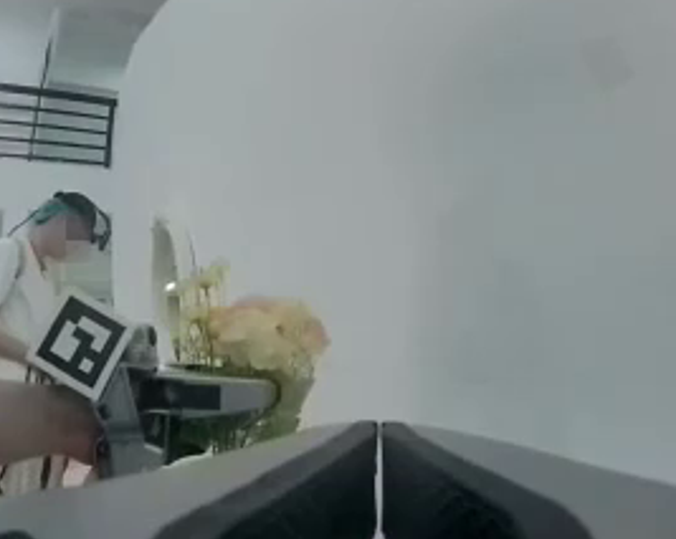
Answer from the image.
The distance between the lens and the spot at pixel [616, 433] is 32 centimetres.
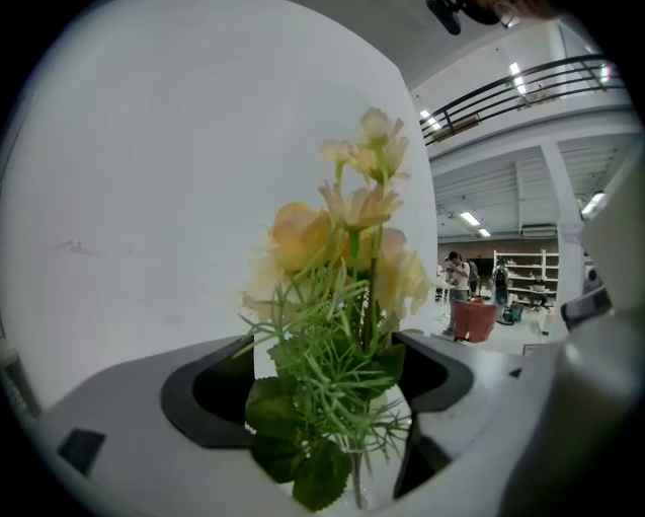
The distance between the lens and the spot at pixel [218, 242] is 16 centimetres.
